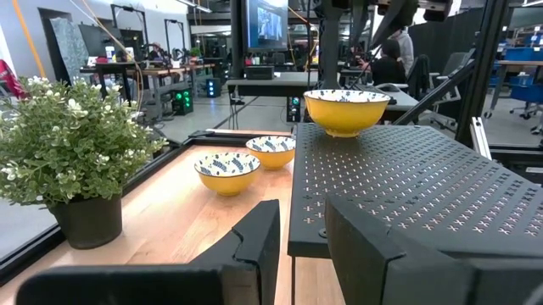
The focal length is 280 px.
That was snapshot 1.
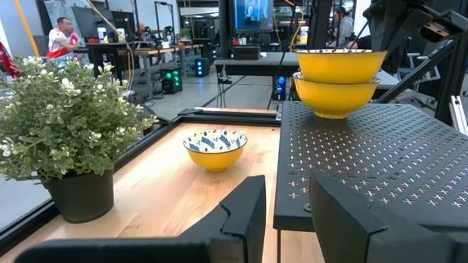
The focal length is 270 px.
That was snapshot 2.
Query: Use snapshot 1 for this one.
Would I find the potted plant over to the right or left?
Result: left
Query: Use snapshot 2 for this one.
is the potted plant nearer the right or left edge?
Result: left
